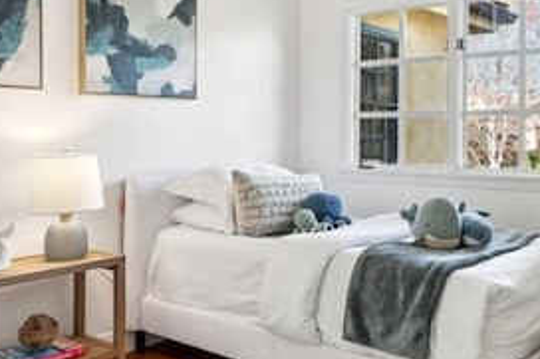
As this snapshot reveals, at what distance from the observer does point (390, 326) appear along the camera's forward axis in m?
2.29

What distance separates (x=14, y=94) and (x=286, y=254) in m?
1.45

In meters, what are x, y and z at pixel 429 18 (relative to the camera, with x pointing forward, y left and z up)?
(3.72, -1.00, 1.00)

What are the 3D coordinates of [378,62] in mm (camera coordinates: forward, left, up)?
(4002, -717, 773)

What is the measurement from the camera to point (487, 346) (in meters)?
2.07

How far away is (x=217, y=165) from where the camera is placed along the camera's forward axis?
3.80 meters

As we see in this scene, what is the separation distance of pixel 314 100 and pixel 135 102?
4.27ft

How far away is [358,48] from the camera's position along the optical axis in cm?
414

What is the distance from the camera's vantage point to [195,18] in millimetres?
3703

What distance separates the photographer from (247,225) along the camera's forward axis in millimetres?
3152

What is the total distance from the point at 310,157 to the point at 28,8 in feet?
6.52

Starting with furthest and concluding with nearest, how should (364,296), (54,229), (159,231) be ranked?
(159,231) > (54,229) > (364,296)

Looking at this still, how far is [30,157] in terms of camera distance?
122 inches

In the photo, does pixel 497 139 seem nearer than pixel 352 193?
Yes

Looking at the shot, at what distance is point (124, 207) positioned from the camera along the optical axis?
11.4 feet

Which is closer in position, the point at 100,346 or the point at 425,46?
the point at 100,346

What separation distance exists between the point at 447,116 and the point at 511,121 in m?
0.40

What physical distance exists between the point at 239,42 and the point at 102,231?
1.41 m

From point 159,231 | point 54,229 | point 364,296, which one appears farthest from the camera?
point 159,231

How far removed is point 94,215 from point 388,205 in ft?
5.56

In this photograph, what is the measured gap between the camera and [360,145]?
4158 millimetres

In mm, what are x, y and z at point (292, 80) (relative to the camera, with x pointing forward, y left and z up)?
(4332, -173, 694)

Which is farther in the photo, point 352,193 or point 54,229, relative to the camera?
point 352,193
